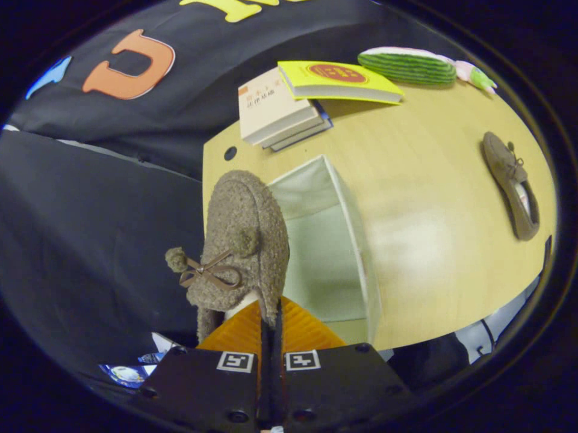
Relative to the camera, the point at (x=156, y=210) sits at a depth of 72 centimetres.
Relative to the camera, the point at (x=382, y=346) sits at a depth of 26 centimetres.
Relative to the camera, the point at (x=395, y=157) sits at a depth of 34 centimetres.
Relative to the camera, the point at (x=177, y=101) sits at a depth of 50 centimetres.
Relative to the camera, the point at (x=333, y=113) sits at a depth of 44 centimetres.
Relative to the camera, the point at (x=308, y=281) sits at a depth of 36 centimetres.
